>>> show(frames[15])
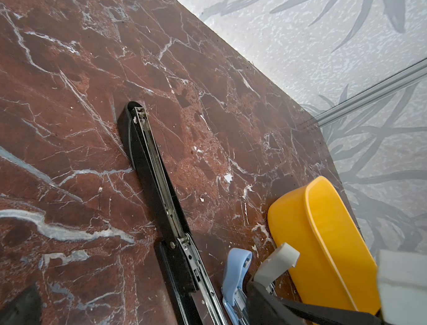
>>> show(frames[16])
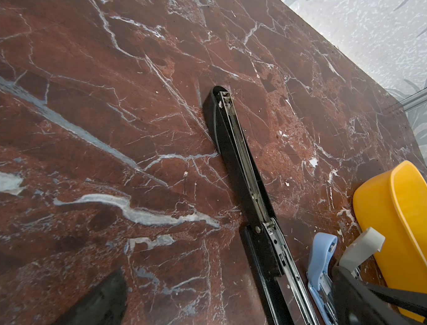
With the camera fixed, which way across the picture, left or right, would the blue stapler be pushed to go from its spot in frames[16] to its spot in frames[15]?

left

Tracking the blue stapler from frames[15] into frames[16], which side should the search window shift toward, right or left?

right

